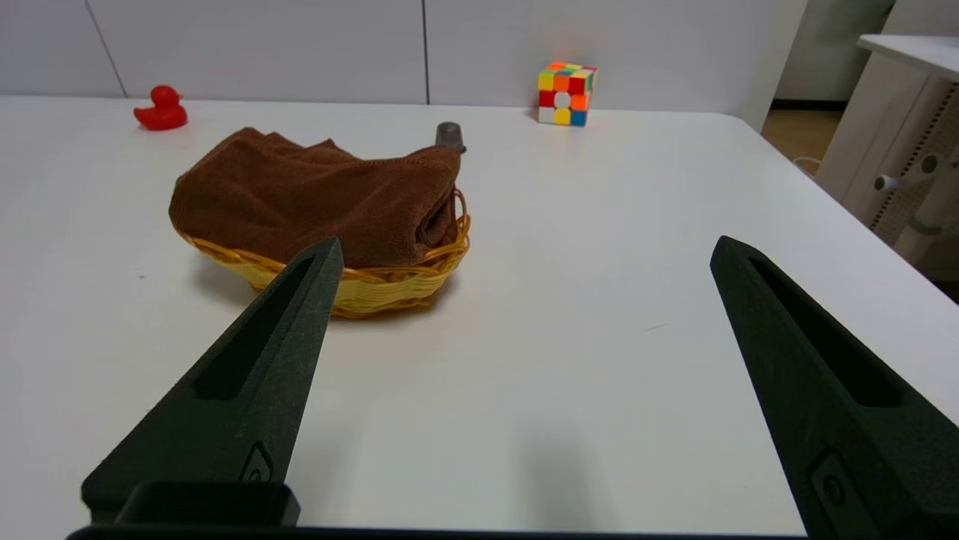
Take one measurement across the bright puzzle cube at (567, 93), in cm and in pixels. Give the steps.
Actual size ~ 5.9 cm
Endpoints: (539, 91), (590, 96)
Size in pixels = sqrt((590 - 539)**2 + (96 - 91)**2) = 51 px
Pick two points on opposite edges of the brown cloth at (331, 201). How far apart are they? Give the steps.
Actual size ~ 15.7 cm
Endpoints: (176, 186), (455, 213)
Size in pixels = sqrt((455 - 176)**2 + (213 - 186)**2) = 280 px
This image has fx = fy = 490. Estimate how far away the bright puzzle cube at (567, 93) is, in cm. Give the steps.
Depth = focal length * actual size / size in pixels = 490 * 5.9 / 51 = 56.7 cm
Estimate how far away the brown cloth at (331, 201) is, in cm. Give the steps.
Depth = focal length * actual size / size in pixels = 490 * 15.7 / 280 = 27.5 cm
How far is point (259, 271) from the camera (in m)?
0.264
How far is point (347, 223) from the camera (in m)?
0.249
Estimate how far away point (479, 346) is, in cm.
27.2
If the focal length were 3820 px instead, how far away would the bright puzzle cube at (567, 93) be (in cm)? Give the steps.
Depth = focal length * actual size / size in pixels = 3820 * 5.9 / 51 = 441.9 cm
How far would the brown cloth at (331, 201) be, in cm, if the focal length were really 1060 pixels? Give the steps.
Depth = focal length * actual size / size in pixels = 1060 * 15.7 / 280 = 59.4 cm
